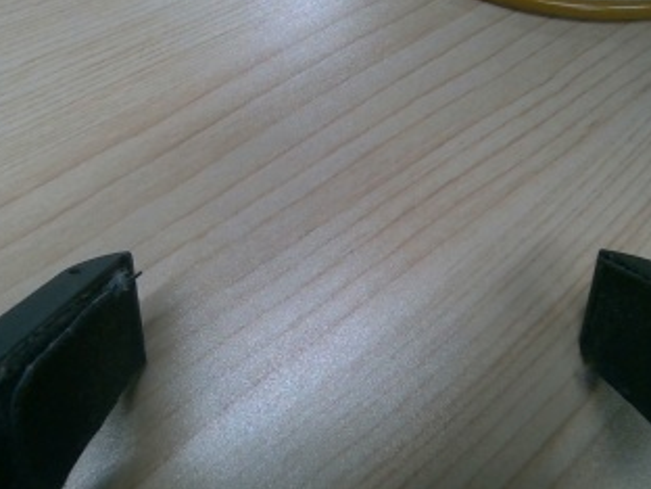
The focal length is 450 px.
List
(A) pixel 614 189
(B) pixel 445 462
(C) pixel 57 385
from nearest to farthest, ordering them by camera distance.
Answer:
1. (C) pixel 57 385
2. (B) pixel 445 462
3. (A) pixel 614 189

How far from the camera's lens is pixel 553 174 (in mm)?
119

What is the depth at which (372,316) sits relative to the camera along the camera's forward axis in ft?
0.333

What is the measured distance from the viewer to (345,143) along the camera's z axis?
0.123 metres

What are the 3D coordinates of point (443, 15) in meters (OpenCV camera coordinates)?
(0.038, -0.074, 0.146)

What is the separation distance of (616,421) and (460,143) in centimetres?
7.4

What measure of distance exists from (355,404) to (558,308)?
0.166 feet

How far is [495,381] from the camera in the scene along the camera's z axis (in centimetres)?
9.6

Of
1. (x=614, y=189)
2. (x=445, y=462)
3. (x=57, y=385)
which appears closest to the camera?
(x=57, y=385)

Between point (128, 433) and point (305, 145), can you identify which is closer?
point (128, 433)

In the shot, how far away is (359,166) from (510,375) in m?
0.061

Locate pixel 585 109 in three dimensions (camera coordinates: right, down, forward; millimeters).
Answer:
(73, -38, 129)

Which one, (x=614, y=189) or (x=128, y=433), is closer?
(x=128, y=433)

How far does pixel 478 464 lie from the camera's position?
8.9 cm

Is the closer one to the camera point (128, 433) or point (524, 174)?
point (128, 433)

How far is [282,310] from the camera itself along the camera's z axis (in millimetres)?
102

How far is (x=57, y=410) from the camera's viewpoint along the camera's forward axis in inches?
2.44

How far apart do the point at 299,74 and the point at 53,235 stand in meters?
0.080

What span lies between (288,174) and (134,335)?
5.6 cm

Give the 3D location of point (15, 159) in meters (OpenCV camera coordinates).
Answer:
(-0.084, -0.023, 0.119)

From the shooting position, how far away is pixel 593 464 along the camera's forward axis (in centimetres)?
8.9

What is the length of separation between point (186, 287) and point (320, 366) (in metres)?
0.036

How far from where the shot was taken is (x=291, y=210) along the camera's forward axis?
0.372ft
